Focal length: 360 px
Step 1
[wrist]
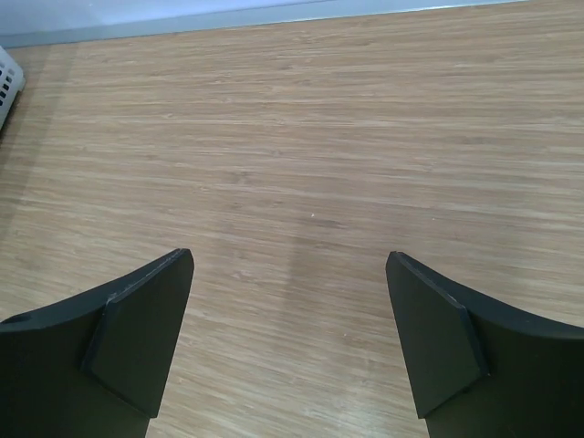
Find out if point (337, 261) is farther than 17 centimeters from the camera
yes
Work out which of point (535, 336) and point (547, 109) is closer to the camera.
point (535, 336)
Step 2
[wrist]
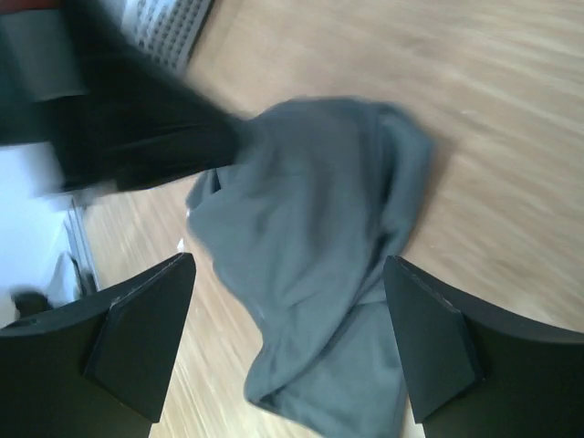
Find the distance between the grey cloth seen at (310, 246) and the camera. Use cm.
27.4 centimeters
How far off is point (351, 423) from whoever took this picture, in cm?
25.5 centimeters
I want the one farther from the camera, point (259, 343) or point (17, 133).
point (259, 343)
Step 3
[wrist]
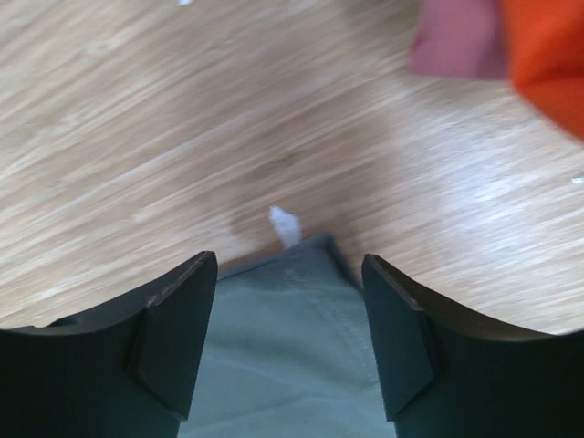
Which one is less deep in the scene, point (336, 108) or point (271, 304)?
point (336, 108)
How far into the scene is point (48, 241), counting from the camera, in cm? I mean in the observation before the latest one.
81.9 centimeters
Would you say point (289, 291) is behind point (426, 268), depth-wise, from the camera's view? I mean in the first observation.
yes
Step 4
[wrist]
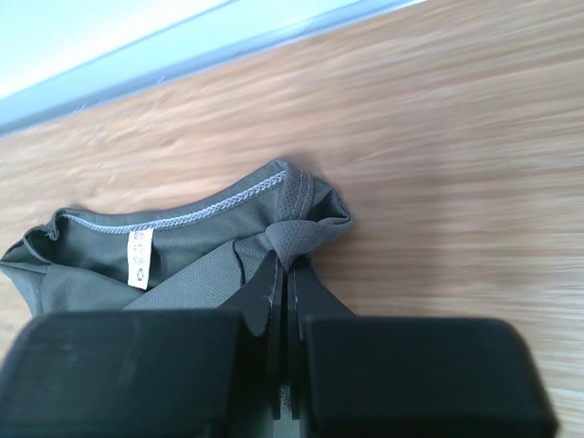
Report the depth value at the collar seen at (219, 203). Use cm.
15.9 centimeters
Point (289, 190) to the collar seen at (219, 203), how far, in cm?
3.9 centimeters
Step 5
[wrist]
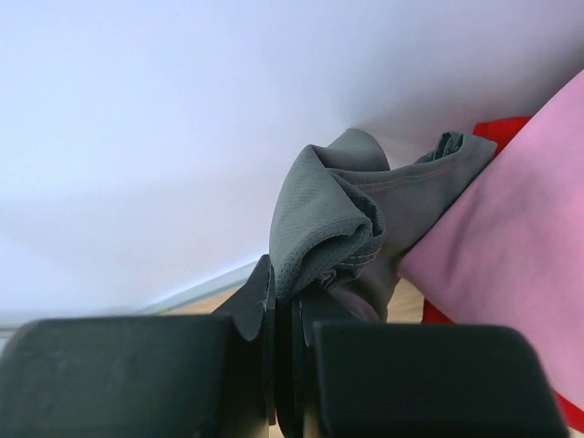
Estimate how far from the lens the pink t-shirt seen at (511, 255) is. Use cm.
23.1 centimeters
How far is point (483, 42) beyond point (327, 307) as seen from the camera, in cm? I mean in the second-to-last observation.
2.8 centimeters
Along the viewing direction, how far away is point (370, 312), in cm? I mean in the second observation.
25.8 centimeters
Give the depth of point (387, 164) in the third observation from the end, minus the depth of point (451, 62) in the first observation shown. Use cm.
-12.9 centimeters
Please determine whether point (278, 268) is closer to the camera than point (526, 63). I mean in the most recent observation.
yes
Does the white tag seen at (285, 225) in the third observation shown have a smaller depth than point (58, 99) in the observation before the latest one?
yes
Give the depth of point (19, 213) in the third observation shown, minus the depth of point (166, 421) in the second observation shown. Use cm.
-24.3 centimeters
